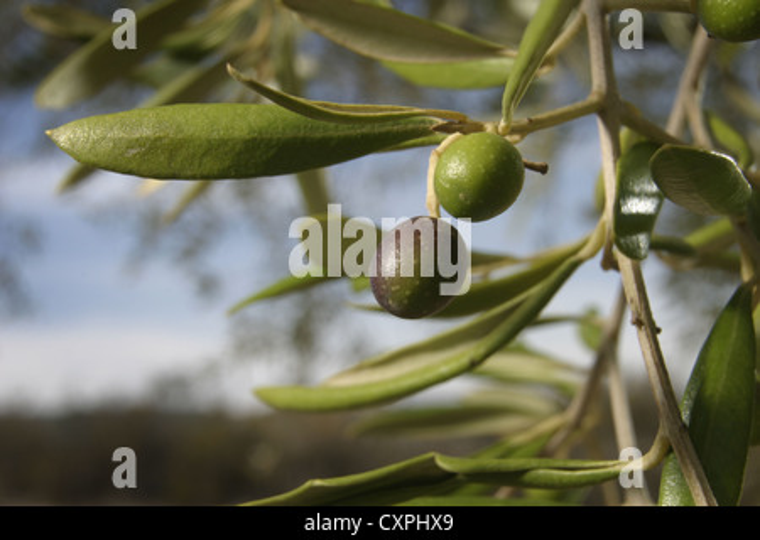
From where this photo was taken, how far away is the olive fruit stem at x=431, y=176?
Estimated at 17.5 cm.
